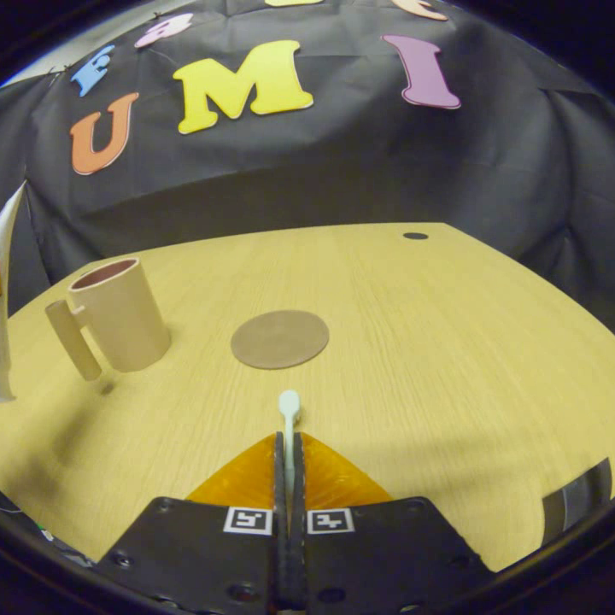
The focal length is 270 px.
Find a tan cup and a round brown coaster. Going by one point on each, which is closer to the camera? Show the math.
Tan cup: at (114, 310), depth ~ 18.9 cm
Round brown coaster: at (281, 338), depth ~ 24.6 cm
Comparison: 18.9 < 24.6
Closer: tan cup
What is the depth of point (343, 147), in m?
0.487
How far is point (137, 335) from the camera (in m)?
0.213
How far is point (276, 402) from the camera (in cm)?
18.1
